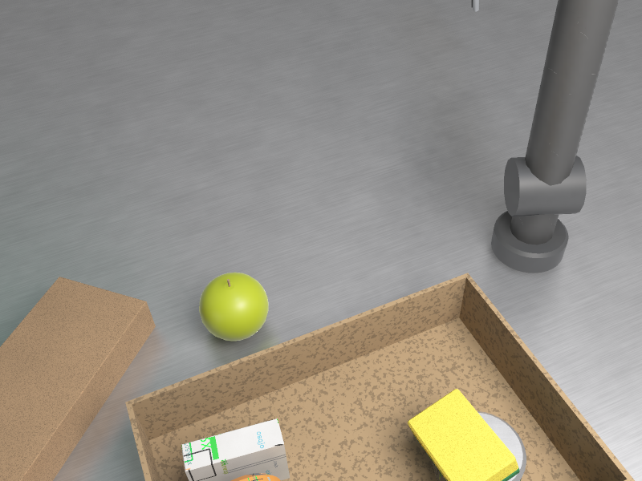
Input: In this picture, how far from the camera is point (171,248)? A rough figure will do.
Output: Approximately 34 inches
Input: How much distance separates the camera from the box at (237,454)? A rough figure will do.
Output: Approximately 23 inches
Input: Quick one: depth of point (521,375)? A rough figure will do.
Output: Approximately 26 inches
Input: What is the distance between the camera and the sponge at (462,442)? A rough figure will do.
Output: Approximately 23 inches
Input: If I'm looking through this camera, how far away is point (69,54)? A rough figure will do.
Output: Approximately 49 inches
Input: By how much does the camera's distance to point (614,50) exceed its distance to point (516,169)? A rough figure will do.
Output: Approximately 17 inches
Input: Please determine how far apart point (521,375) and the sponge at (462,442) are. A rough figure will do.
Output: Approximately 5 inches
